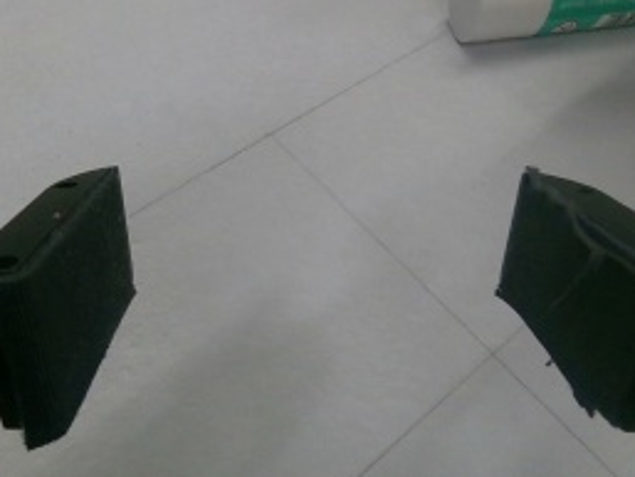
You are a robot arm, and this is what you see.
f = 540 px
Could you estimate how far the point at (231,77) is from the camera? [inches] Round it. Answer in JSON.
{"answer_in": 7}

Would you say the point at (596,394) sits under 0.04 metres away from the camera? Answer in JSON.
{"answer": false}

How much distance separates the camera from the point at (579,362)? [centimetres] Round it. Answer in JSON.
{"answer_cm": 9}

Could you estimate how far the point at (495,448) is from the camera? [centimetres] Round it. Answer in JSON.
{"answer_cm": 13}

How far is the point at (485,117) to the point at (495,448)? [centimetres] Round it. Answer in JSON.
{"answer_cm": 11}

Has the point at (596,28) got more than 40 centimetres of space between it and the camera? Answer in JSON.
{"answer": false}

